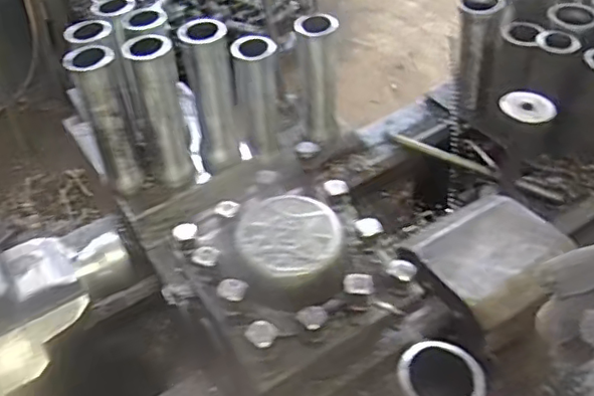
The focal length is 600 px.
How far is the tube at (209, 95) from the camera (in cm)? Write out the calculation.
Endpoints: (199, 18), (228, 167)
Real size ≈ 19.0 cm
Size in pixels = sqrt((228 - 199)^2 + (167 - 18)^2) = 152 px
Distance = focal length * real size / size in pixels = 600 * 19.0 / 152 = 75.0 cm
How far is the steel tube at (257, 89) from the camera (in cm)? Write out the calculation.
Endpoints: (253, 35), (260, 157)
Real size ≈ 16.5 cm
Size in pixels = sqrt((260 - 253)^2 + (157 - 35)^2) = 122 px
Distance = focal length * real size / size in pixels = 600 * 16.5 / 122 = 81.1 cm
